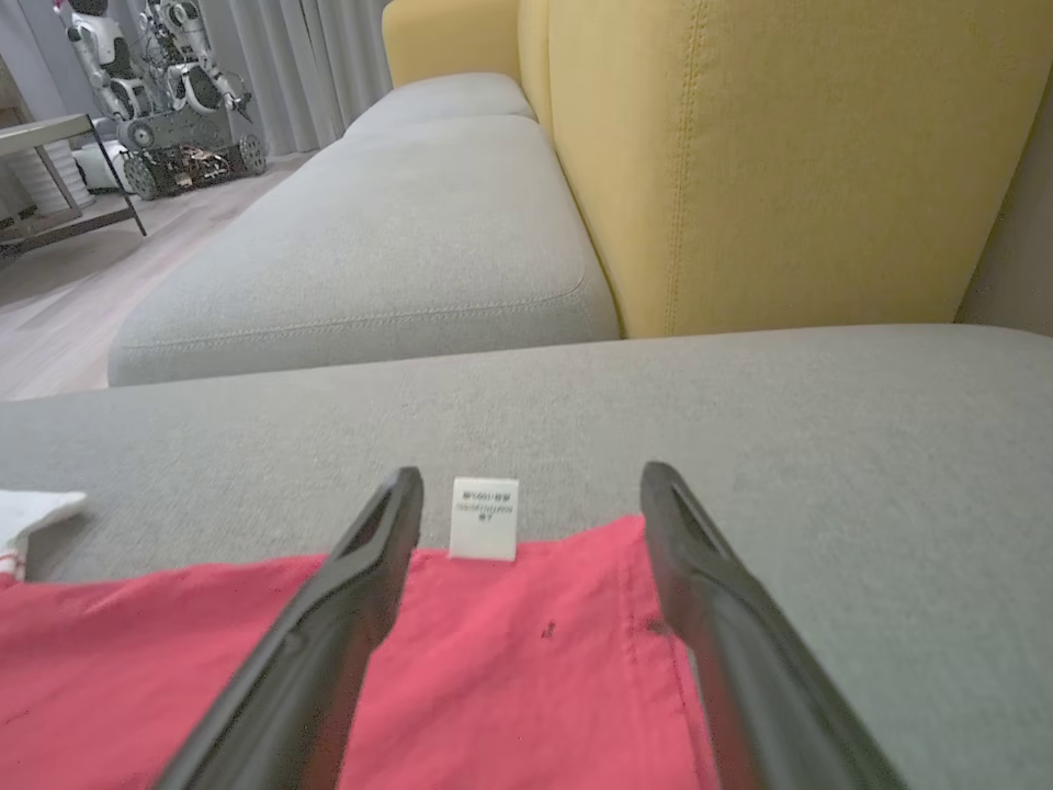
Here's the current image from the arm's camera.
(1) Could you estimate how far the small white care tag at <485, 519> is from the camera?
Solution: 0.213 metres
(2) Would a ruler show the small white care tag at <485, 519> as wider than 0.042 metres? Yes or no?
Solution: no
